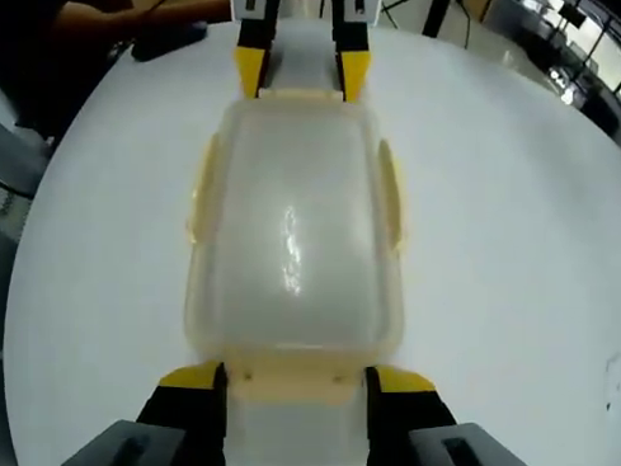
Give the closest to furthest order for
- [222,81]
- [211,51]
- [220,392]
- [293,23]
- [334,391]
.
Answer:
1. [220,392]
2. [334,391]
3. [222,81]
4. [211,51]
5. [293,23]

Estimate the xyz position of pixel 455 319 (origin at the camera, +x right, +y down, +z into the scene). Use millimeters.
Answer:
(84, 48, 133)

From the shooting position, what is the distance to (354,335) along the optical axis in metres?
0.13

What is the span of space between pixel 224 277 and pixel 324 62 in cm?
21.7

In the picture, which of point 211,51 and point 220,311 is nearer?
point 220,311

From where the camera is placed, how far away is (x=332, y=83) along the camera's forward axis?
0.21 meters

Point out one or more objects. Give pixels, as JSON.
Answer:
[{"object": "seated person", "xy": [53, 29]}]

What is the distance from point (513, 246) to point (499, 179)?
0.195ft

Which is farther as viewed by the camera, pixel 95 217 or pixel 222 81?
pixel 222 81

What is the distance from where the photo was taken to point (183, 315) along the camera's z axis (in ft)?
0.41

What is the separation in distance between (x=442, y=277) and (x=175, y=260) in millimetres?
153

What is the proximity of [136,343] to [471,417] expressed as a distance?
0.20 metres

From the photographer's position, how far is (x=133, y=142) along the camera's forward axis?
173 mm

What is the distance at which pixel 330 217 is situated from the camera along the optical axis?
0.512 ft

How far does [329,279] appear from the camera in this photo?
0.14 meters

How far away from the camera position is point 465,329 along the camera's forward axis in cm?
13.0

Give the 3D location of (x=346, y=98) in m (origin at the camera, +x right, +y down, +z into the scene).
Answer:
(0.027, -0.098, 0.177)

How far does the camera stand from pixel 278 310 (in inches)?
5.26
